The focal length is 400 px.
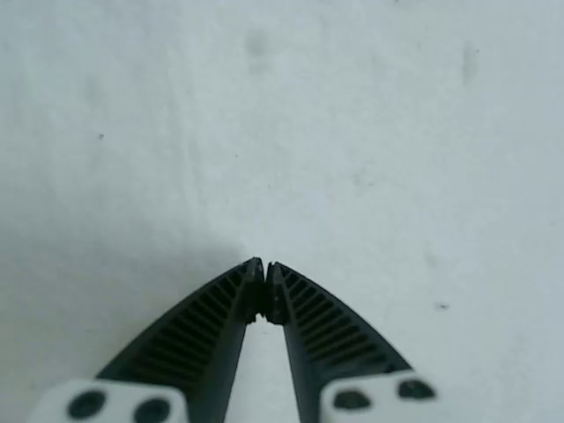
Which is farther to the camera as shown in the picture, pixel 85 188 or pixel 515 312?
pixel 515 312

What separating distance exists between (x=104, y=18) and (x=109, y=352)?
124 mm

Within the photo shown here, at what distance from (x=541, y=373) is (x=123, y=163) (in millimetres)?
262

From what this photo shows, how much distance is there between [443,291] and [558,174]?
101 mm

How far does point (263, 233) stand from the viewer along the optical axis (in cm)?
17.3

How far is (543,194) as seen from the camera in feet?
0.746

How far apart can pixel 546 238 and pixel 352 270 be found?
127 millimetres

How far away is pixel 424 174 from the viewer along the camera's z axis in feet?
0.650

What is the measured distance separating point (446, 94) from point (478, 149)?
34 millimetres

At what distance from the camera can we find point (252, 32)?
0.163 m

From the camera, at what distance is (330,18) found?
171 mm

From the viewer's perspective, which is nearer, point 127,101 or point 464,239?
point 127,101

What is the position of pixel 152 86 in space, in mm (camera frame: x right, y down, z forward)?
(-47, -45, 152)

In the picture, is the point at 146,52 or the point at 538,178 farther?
the point at 538,178

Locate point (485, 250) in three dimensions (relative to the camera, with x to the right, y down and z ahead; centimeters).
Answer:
(11.0, 2.4, 21.2)

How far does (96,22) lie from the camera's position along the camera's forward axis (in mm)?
143

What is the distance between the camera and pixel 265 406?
0.179 metres

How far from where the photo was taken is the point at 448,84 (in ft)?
0.655

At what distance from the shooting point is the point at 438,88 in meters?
0.197

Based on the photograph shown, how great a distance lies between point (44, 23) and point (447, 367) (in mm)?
239

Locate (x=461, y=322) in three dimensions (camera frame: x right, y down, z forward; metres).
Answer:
(0.098, 0.062, 0.214)
